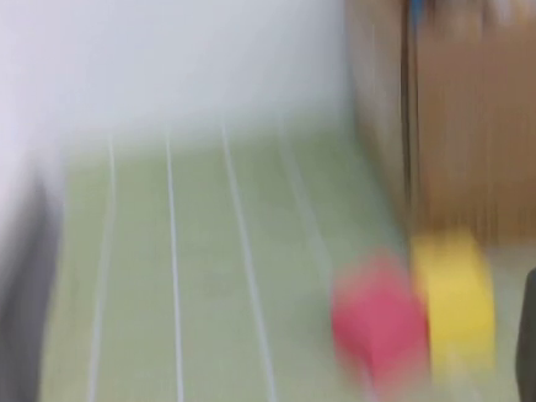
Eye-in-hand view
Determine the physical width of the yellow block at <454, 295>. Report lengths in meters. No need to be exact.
Just about 0.04 meters.
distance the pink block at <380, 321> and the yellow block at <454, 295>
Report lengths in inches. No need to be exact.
2 inches
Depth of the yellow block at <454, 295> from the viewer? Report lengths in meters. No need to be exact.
It's 0.41 meters away.
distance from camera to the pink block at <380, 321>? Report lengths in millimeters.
Somewhere near 393 millimeters.
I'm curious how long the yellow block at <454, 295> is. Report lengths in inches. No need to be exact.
Estimated 3 inches.
